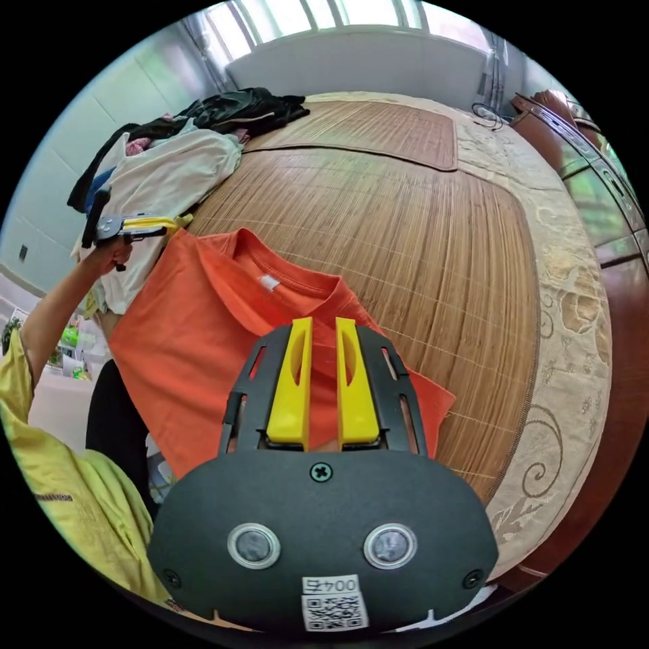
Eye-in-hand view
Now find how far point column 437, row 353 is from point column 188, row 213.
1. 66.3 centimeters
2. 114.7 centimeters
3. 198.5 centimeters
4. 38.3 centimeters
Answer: 1. 66.3 centimeters
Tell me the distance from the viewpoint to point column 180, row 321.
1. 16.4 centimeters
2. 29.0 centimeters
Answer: 2. 29.0 centimeters
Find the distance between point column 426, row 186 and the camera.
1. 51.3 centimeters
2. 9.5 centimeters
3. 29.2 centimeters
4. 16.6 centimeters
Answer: 3. 29.2 centimeters
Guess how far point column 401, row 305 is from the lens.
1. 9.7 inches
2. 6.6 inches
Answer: 1. 9.7 inches
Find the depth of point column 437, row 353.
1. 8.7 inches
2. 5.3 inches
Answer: 1. 8.7 inches
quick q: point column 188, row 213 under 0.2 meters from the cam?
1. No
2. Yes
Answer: 1. No
